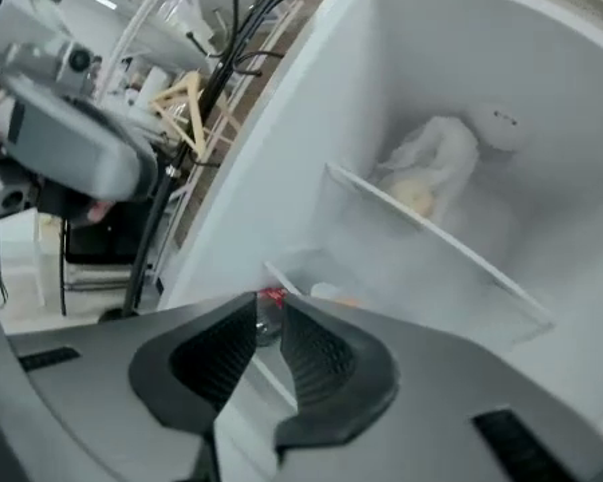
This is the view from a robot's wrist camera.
the surface at <429, 267> z distance from camera - 19.3 inches
the surface at <203, 288> depth from viewpoint - 11.0 inches
real distance the surface at <99, 284> to the surface at <429, 267> - 62.5 inches
3D distance between the surface at <203, 288> and the surface at <196, 113> - 16.1 inches
range the surface at <409, 281> to the surface at <300, 229> - 13.1 inches
